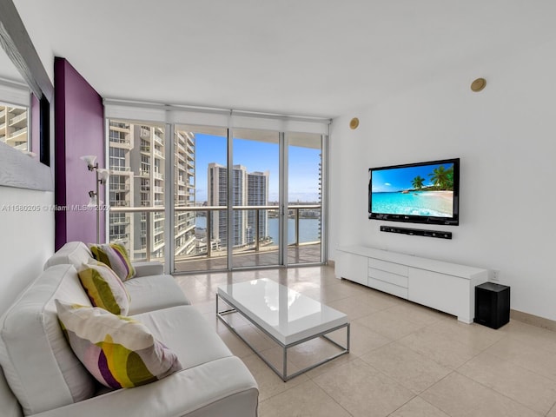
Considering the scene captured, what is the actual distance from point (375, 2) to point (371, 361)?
2567mm

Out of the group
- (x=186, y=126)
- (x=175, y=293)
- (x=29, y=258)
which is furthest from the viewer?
(x=186, y=126)

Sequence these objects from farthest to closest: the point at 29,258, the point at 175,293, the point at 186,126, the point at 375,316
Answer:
the point at 186,126
the point at 375,316
the point at 175,293
the point at 29,258

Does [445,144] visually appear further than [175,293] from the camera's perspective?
Yes

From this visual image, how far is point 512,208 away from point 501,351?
1.35 metres

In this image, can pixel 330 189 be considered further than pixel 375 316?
Yes

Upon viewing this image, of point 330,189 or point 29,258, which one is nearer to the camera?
point 29,258

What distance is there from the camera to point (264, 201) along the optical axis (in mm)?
4996

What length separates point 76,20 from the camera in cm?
229

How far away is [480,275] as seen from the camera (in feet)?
9.35

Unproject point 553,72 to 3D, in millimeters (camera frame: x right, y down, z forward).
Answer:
(2408, -1187, 2559)

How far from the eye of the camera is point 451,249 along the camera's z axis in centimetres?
332

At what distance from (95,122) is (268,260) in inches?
128

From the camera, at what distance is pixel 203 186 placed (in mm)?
4633

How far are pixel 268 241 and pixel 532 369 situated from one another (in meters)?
3.71

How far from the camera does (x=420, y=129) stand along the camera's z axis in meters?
3.61

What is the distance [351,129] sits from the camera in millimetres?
4625

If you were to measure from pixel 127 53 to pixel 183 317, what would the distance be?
2516 mm

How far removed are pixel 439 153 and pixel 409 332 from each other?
6.76 ft

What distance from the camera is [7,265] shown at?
5.16 ft

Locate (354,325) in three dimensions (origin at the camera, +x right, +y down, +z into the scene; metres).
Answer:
(0.71, 1.09, 2.74)

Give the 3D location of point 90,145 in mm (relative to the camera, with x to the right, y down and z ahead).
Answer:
(-2305, -775, 3607)

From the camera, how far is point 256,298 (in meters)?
2.53
